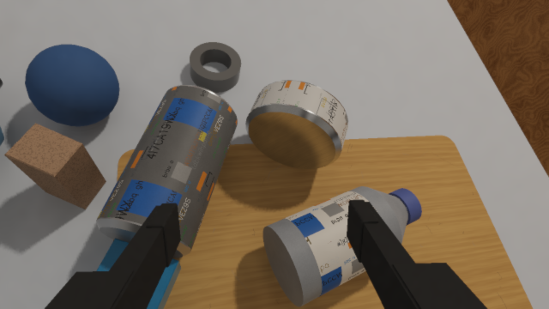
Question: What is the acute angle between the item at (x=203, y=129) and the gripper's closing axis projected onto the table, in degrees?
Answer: 75

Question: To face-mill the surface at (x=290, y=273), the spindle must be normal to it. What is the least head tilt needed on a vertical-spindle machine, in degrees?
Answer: 90

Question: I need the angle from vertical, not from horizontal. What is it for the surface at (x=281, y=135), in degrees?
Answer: 0

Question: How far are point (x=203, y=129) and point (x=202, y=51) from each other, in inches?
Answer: 5.2

